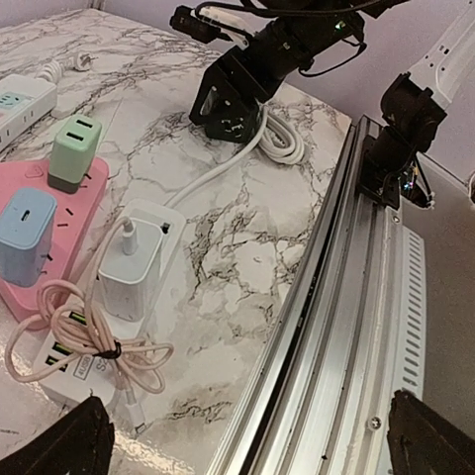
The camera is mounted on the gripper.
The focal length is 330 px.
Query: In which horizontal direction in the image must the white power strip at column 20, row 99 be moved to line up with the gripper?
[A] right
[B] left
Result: A
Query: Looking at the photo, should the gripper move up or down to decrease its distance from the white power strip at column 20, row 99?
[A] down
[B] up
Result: B
